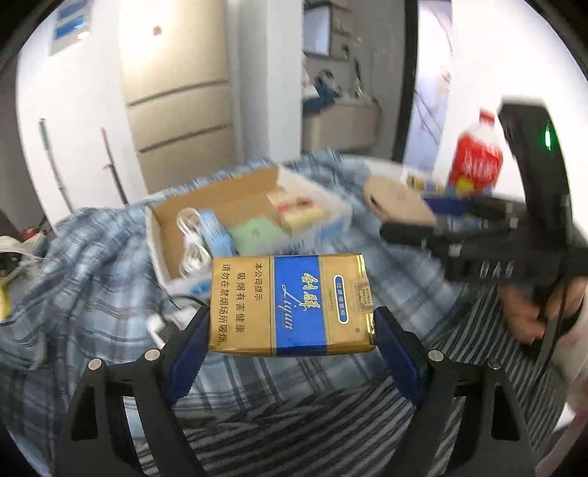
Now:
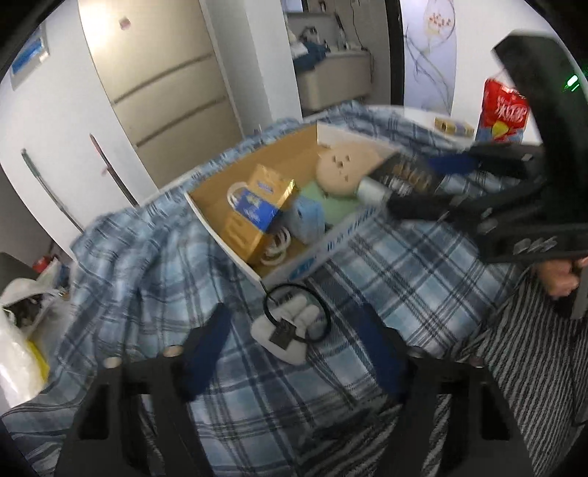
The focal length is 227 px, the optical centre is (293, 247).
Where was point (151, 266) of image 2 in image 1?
[108, 261]
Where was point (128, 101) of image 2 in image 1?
[141, 108]
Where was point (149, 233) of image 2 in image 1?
[116, 233]
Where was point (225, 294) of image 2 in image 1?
[146, 294]
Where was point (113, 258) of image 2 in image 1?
[83, 245]
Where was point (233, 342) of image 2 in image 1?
[142, 333]
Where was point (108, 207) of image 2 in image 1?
[101, 199]
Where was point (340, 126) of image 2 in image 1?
[301, 172]
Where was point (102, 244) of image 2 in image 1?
[78, 232]
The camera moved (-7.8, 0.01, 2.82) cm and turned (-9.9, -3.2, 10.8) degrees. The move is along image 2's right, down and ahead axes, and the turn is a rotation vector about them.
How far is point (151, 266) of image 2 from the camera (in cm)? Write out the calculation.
In image 1: (108, 261)
Lens distortion: too large to triangulate
Estimated depth ~ 24.4 cm
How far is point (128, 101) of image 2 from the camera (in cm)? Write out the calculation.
In image 1: (141, 108)
Lens distortion: too large to triangulate
Estimated depth ~ 60.7 cm
